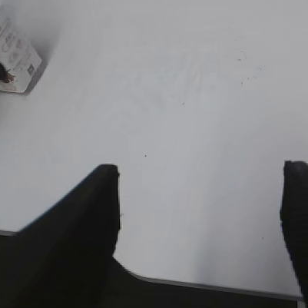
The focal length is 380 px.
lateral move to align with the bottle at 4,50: left: 20.5 centimetres
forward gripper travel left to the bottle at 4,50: 30.4 centimetres
